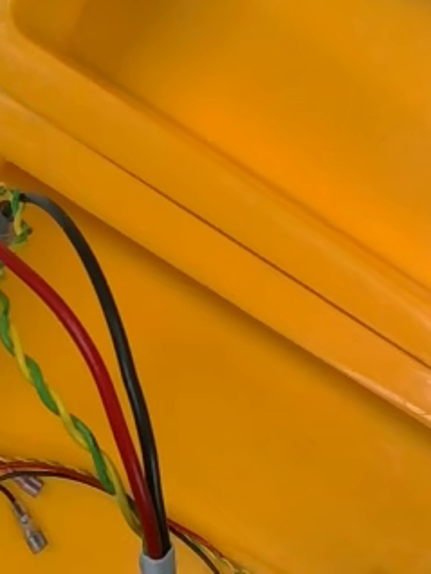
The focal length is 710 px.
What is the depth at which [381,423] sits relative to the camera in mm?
285

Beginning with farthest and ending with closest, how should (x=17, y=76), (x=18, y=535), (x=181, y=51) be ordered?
(x=18, y=535), (x=181, y=51), (x=17, y=76)

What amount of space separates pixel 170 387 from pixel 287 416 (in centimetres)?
4.8

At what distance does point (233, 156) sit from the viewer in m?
0.261

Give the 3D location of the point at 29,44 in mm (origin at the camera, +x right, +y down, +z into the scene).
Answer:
(-50, -65, 189)

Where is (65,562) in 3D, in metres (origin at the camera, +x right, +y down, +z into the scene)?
(-0.062, 0.115, 0.288)

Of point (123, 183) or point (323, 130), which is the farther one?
point (323, 130)

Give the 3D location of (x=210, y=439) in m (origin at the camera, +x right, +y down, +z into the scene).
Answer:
(-0.002, 0.061, 0.281)

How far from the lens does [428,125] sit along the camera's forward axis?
262mm

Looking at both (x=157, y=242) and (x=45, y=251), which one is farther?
(x=45, y=251)

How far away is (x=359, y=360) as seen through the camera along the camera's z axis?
0.694 feet

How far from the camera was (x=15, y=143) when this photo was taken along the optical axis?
19.4 centimetres

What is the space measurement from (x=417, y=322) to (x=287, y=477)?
0.105 meters

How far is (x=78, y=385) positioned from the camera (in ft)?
0.900

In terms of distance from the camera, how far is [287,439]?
0.930 ft

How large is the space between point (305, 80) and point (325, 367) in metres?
0.107

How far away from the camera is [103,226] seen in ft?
0.864

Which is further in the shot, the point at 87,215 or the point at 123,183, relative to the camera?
the point at 87,215

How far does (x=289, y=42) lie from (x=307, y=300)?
0.332 ft

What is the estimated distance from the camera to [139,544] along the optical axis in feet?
0.945

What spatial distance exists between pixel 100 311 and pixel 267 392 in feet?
0.238

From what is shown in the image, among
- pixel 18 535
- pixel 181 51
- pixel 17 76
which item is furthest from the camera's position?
pixel 18 535
